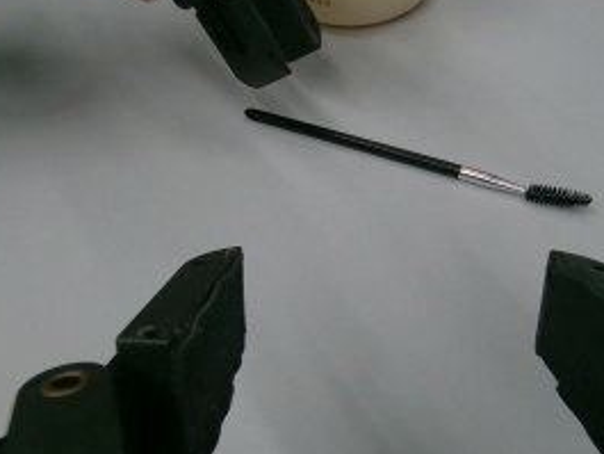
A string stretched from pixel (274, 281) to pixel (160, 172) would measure 3 in.
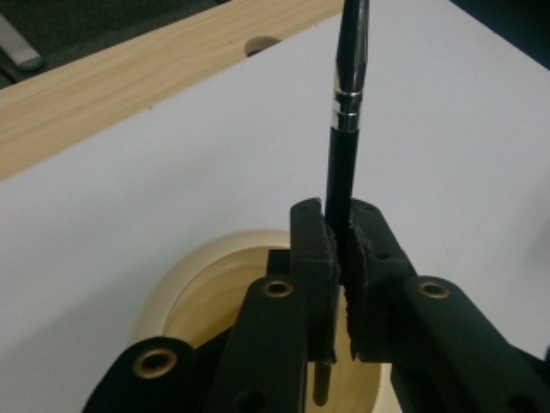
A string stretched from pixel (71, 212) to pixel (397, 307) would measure 9 in.
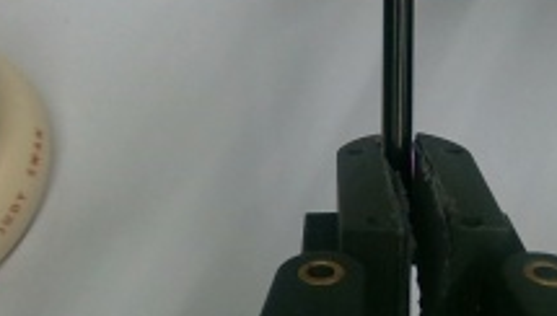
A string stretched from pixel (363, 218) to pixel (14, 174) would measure 6 in.
